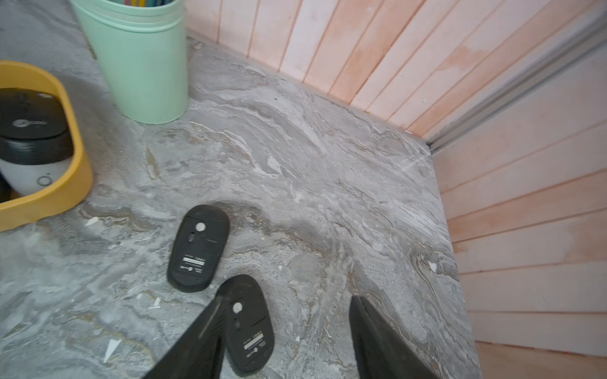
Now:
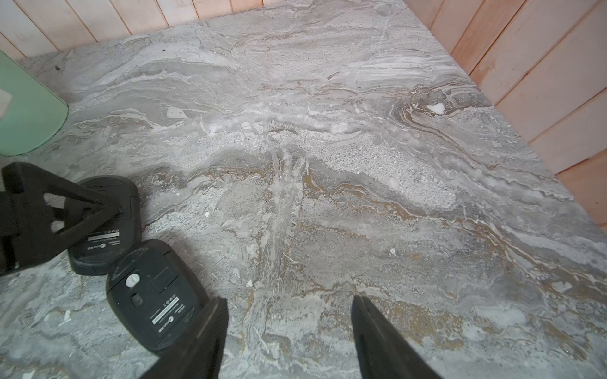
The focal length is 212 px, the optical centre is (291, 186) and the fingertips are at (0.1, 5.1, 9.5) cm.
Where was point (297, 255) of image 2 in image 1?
[331, 331]
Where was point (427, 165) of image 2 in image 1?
[418, 304]
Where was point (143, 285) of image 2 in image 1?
[243, 314]
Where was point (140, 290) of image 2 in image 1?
[240, 318]
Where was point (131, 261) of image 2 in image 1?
[239, 291]
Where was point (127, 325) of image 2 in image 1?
[228, 342]
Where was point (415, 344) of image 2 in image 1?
out of view
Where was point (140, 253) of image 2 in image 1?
[246, 287]
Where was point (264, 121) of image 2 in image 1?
[333, 211]
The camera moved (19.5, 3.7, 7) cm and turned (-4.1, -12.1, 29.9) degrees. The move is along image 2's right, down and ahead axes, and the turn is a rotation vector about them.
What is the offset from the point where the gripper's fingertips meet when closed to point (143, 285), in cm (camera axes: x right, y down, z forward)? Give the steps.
Same point in image 1: (243, 314)
Lens distortion: small
With the camera's turn undone = (243, 314) rotated by (4.1, 12.1, -29.9) degrees = (351, 291)
Shift in x = 351 - 143 = 208 px
Pixels from centre = 351 - 291 = 60 px
Depth = (focal length * move right - pixels from centre * move ahead) / shift = (212 * 19.5 - 60 * 7) / 208 = (4134 - 420) / 208 = 3714 / 208 = 17.9 cm
Right of the camera: about -12.5 cm
Down from the camera: about 7.7 cm
From the fingertips = (right, down, depth) - fingertips = (-12.5, 7.7, 17.9) - (0.1, 5.1, 9.5) = (-12.6, 2.6, 8.4) cm
Would closing now pinch that exact spot? no
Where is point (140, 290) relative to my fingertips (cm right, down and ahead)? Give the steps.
Same point in image 1: (240, 318)
Lens distortion: small
With the camera's turn undone = (240, 318) rotated by (4.1, 12.1, -29.9) degrees = (350, 295)
Shift in x = 350 - 140 = 210 px
Pixels from centre = 350 - 291 = 59 px
Depth = (focal length * move right - pixels from centre * move ahead) / shift = (212 * 19.5 - 59 * 7) / 210 = (4134 - 413) / 210 = 3721 / 210 = 17.7 cm
Right of the camera: about -12.6 cm
Down from the camera: about 8.1 cm
From the fingertips = (right, down, depth) - fingertips = (-12.6, 8.1, 17.7) - (0.1, 5.1, 9.5) = (-12.7, 3.0, 8.2) cm
Would closing now pinch that exact spot? no
